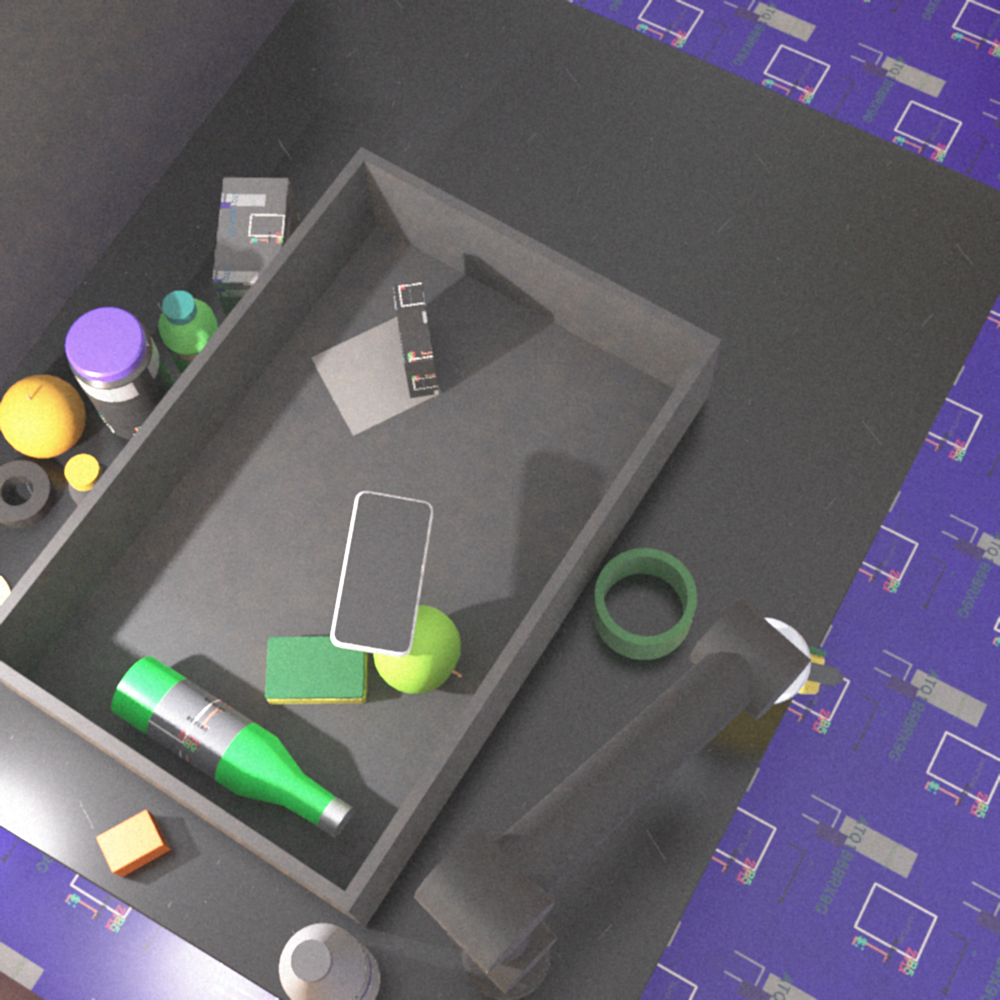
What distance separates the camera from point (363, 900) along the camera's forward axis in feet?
4.030

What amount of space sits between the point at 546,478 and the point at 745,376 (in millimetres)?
226

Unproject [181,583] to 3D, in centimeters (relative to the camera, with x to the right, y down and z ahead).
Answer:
(-30.1, 7.9, 142.3)

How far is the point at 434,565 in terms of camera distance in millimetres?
1423

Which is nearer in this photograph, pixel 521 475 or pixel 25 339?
pixel 521 475

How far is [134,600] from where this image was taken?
4.651 feet

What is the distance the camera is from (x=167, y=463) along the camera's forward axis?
1.416 meters

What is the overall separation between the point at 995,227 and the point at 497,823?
0.794m

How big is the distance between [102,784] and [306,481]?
13.35 inches

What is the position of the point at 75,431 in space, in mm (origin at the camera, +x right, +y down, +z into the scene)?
(-407, -66, 1442)

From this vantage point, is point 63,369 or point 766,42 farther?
point 766,42

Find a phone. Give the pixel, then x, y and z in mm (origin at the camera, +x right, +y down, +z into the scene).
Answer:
[382,574], at (-103, 66, 1323)

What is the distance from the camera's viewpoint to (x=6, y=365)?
168.0cm

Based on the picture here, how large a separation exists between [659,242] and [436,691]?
1.718 ft

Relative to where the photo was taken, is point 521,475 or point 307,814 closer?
point 307,814

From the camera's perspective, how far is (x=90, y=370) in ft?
4.438

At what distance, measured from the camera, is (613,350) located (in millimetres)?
1491

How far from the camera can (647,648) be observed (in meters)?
1.353
